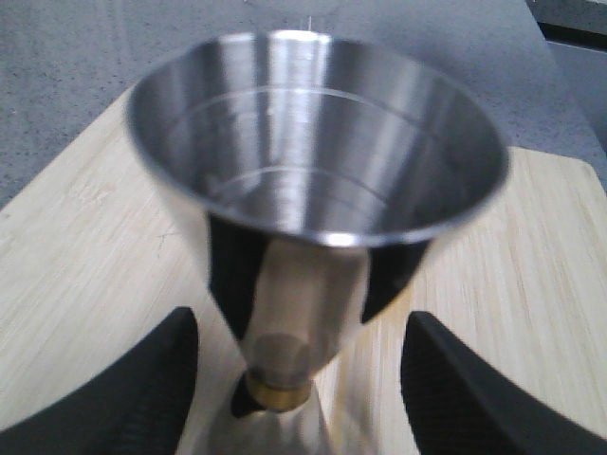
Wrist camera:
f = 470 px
TCP lateral offset to the jigger @ (315, 160) (cm):
right 0.2
Image up/down needed from the gripper's centerline for the jigger @ (315, 160):
up
